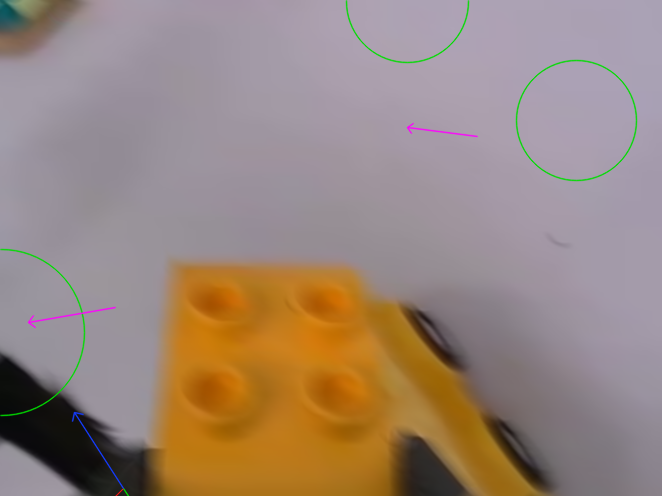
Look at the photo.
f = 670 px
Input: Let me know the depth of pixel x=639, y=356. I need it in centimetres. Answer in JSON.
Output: {"result_cm": 23.2}
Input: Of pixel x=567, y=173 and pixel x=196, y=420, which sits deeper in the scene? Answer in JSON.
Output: {"result": "pixel x=567, y=173"}
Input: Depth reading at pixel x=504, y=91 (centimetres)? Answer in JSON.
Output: {"result_cm": 27.7}
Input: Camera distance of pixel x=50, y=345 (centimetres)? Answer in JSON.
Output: {"result_cm": 35.0}
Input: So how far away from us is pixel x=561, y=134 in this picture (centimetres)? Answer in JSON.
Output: {"result_cm": 26.3}
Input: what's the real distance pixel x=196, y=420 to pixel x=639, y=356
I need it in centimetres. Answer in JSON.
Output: {"result_cm": 19.0}
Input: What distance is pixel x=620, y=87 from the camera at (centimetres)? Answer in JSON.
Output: {"result_cm": 25.8}
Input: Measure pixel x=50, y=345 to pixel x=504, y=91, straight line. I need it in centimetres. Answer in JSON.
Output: {"result_cm": 26.1}
